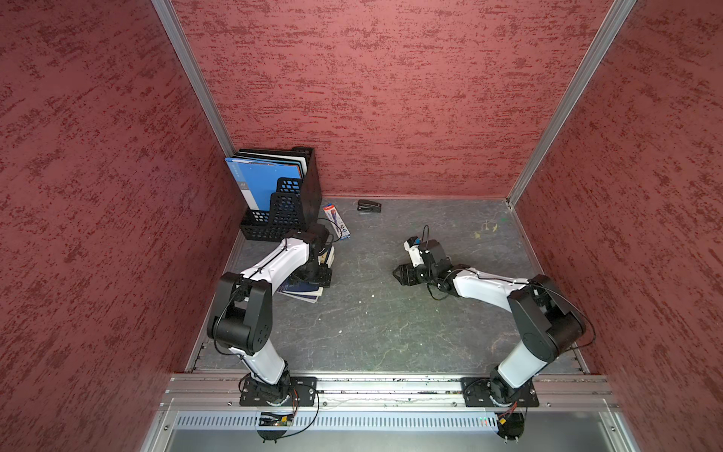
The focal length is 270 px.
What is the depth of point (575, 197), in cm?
89.8
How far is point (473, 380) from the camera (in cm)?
76.9
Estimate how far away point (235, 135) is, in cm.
102.6
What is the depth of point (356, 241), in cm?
108.9
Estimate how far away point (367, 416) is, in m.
0.723
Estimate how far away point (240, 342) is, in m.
0.467
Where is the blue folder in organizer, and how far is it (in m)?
(257, 180), 0.940 m
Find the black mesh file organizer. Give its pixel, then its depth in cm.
(297, 202), 88.2 cm
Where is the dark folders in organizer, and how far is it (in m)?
(263, 155), 0.926 m
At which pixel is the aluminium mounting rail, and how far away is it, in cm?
(361, 393), 76.8 cm
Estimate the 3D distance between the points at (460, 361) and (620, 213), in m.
0.604
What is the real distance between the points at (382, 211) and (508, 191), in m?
0.586
